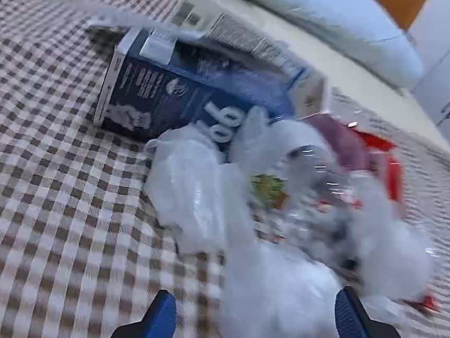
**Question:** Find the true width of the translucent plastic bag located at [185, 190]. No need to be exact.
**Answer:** Somewhere near 43mm.

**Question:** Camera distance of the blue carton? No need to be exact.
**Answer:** Looks like 167mm.

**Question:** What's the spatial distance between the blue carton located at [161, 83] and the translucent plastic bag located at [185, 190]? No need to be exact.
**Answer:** It's about 64mm.

